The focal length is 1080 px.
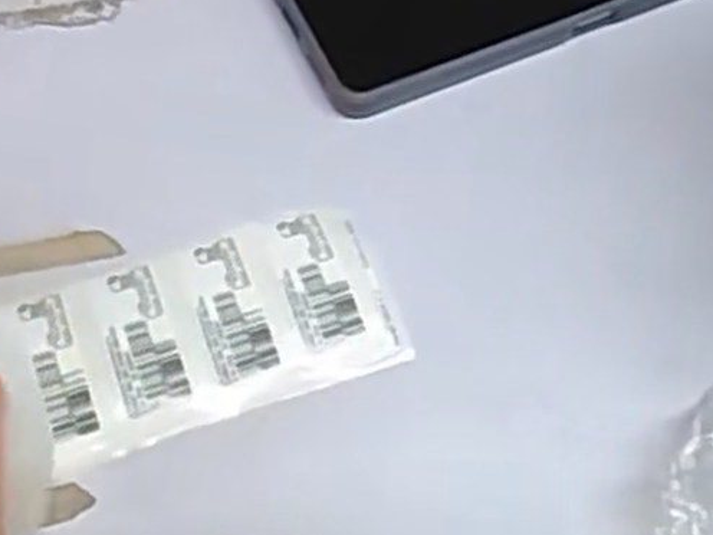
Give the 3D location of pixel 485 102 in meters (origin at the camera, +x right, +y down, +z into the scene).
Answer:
(0.042, -0.054, 0.349)

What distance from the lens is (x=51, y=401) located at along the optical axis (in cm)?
29.1

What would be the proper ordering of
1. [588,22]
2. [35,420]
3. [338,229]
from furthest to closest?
1. [588,22]
2. [338,229]
3. [35,420]

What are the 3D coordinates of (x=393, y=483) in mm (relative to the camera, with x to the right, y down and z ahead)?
(10, 57, 293)

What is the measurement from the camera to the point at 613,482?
0.973ft

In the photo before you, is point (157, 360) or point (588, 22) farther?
point (588, 22)

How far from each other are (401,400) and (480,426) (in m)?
0.023

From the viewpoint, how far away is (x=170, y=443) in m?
0.291

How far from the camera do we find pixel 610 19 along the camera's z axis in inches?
14.07

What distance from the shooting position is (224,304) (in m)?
0.305

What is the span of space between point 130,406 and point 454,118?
137mm

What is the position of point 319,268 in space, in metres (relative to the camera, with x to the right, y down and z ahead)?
(-0.011, 0.000, 0.311)

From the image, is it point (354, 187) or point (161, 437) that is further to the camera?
point (354, 187)

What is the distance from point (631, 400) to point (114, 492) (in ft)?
0.474

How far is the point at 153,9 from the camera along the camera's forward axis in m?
0.351

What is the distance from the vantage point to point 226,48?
348 millimetres

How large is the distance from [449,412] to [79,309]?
0.107 metres

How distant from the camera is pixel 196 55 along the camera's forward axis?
348 mm

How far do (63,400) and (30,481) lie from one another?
0.022 m

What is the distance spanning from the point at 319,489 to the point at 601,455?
0.078m

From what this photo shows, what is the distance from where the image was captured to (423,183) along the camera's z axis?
1.145 feet

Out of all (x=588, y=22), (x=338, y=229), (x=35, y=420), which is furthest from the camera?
(x=588, y=22)

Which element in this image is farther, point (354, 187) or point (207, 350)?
point (354, 187)
